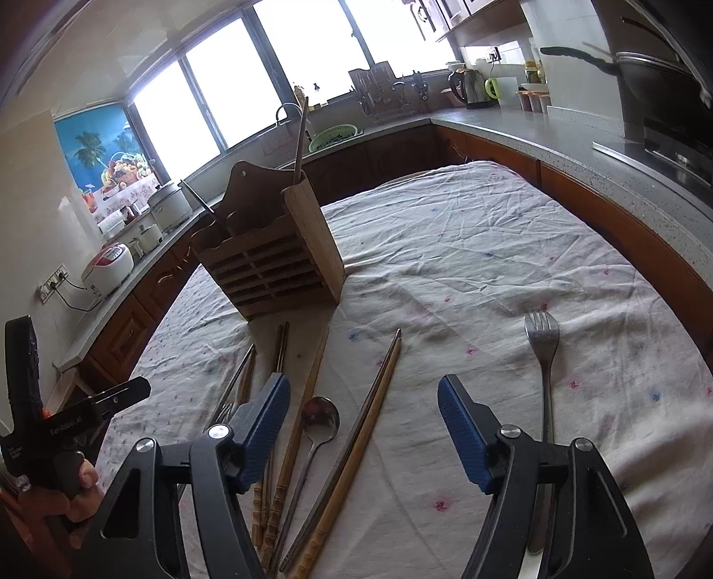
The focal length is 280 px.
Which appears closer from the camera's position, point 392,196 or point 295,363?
point 295,363

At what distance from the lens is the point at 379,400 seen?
19.9 centimetres

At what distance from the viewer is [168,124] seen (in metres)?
1.523

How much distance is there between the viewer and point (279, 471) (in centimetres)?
17.8

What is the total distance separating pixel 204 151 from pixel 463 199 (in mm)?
2307

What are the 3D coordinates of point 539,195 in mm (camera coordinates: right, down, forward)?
(270, -168, 330)

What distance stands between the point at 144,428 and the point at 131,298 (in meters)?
0.956

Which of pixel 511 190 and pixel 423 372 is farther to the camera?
pixel 511 190

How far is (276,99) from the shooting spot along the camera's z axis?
1.552m

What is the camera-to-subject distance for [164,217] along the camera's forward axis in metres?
1.382

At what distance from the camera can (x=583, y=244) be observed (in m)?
0.227

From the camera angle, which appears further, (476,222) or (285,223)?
(476,222)

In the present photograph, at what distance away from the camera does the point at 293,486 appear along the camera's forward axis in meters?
0.165

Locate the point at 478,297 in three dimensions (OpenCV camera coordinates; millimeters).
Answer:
(107, -8, 238)

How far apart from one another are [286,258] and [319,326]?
0.080 m

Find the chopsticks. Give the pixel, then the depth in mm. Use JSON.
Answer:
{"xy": [325, 525], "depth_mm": 134}

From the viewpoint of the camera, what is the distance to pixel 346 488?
15.3cm

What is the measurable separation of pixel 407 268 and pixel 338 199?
47.42 inches
